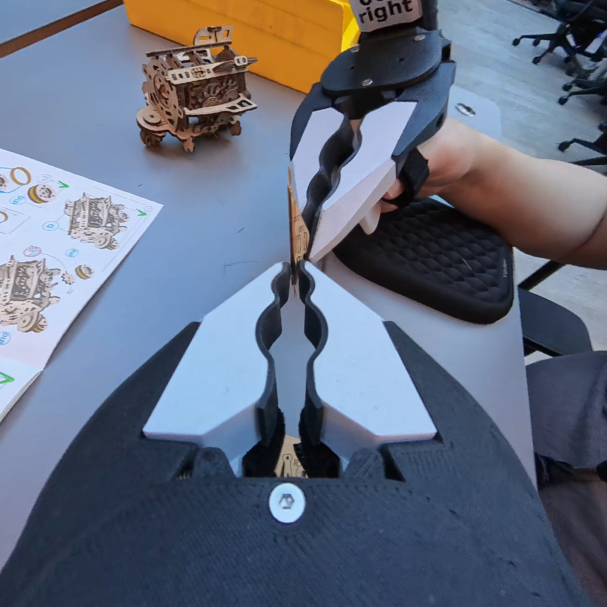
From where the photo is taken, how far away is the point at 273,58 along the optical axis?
369mm

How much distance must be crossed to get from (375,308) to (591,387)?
0.731ft

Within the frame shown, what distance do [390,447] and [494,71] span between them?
3.749 metres

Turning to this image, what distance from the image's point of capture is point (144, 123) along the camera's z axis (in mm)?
259

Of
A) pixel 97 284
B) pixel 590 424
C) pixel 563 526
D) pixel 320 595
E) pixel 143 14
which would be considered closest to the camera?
pixel 320 595

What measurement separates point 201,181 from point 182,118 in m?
0.053

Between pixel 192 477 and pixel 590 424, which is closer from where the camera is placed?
pixel 192 477

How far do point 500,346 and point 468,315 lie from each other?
0.039m

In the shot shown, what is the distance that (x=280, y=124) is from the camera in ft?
1.160

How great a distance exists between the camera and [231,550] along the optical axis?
46 millimetres

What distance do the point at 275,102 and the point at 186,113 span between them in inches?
6.50

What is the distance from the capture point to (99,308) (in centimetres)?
20.6

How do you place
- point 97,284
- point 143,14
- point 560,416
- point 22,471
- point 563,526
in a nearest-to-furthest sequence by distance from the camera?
point 22,471
point 97,284
point 563,526
point 560,416
point 143,14

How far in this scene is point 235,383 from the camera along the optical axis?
0.076m

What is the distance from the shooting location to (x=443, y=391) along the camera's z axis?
0.246 ft

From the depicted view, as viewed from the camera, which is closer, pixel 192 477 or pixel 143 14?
pixel 192 477

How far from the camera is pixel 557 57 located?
3284 mm

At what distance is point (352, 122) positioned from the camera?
19.7 centimetres

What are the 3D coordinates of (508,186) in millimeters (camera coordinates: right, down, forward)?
(194, -113, 289)

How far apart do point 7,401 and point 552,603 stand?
9.13 inches

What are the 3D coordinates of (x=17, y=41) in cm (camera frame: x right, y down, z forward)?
(-31.4, -28.8, 31.3)

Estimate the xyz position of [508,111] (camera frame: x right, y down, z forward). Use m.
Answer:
(1.584, -1.497, 2.330)

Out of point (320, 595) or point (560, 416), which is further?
point (560, 416)
